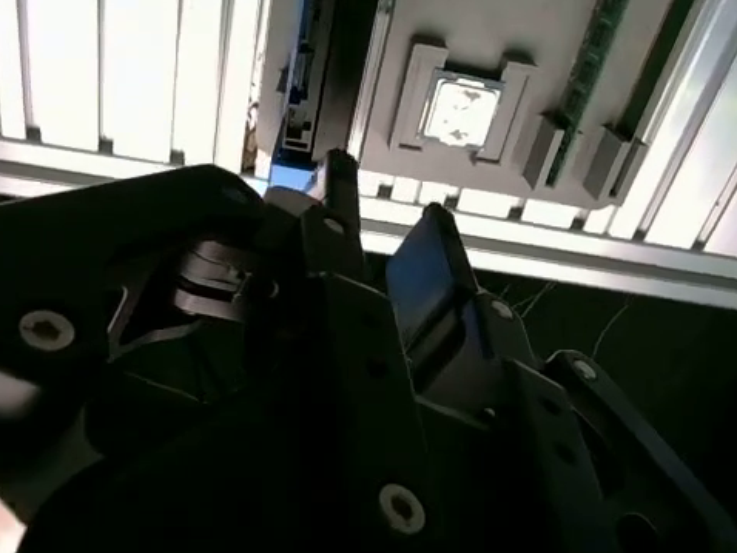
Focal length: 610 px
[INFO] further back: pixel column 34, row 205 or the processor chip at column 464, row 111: The processor chip at column 464, row 111.
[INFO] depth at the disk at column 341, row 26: 158 mm.
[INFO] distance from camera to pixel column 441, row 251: 139 mm.
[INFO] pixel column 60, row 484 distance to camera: 64 mm.
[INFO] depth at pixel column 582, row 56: 305 mm.
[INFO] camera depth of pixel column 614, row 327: 1524 mm.
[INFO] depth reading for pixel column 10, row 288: 69 mm.
